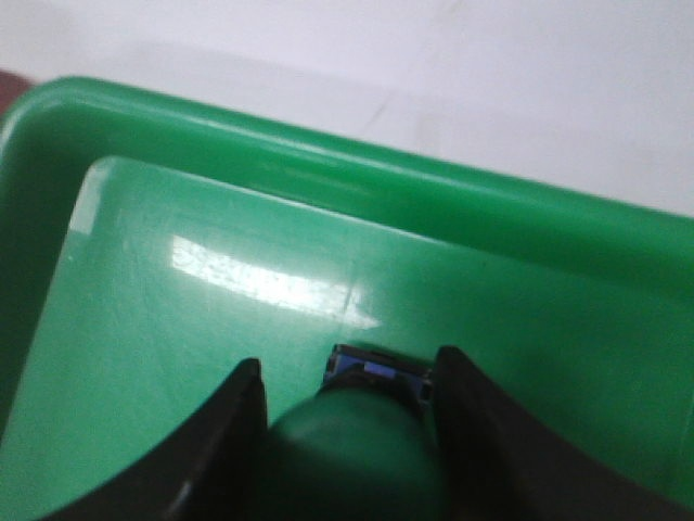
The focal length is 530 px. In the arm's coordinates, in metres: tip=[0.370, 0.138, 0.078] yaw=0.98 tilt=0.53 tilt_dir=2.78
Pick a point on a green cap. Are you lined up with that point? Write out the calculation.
Green cap: at (358, 457)
Spot straight below the gripper: (357, 394)
Error right in the image ≈ 0.004 m
Error up in the image ≈ -0.007 m
Image right, in the arm's axes = (cos(yaw), sin(yaw)) = (cos(0.98), sin(0.98)) = (0.557, 0.830)
Image up, in the arm's axes = (-sin(yaw), cos(yaw)) = (-0.830, 0.557)
Move = error right · image right + error up · image up = 0.004 · (0.557, 0.830) + (-0.007) · (-0.830, 0.557) = (0.008, -0.001) m
Target = tip + move = (0.370, 0.138) + (0.008, -0.001) = (0.378, 0.137) m
Distance to move = √(0.008² + (-0.001)²) = 0.008 m
Lined up (within 0.02 m)? 0.008 < 0.02, so yes
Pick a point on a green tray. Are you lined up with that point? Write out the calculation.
Green tray: at (196, 294)
Spot straight below the gripper: (357, 394)
Error right in the image ≈ -0.063 m
Error up in the image ≈ 0.028 m
Image right, in the arm's axes = (cos(yaw), sin(yaw)) = (cos(0.98), sin(0.98)) = (0.557, 0.830)
Image up, in the arm's axes = (-sin(yaw), cos(yaw)) = (-0.830, 0.557)
Move = error right · image right + error up · image up = -0.063 · (0.557, 0.830) + 0.028 · (-0.830, 0.557) = (-0.058, -0.037) m
Target = tip + move = (0.370, 0.138) + (-0.058, -0.037) = (0.312, 0.101) m
Distance to move = √((-0.058)² + (-0.037)²) = 0.069 m
Lined up (within 0.02 m)? 0.069 ≥ 0.02, so no
